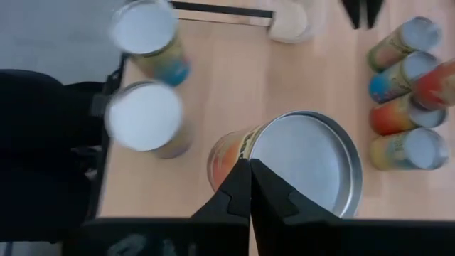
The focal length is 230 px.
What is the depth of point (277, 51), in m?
0.494
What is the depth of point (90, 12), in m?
1.365
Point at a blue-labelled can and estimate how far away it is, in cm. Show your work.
Position in the image: (392, 82)
Edges: (396, 63), (411, 89)
Span in pixels = √((411 − 396)² + (89 − 63)²) = 30 px
Real span ≈ 5.3 cm
Distance from the camera = focal length × real span ÷ span in pixels = 230 × 5.3 ÷ 30 = 40.6 cm
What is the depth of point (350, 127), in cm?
46.4
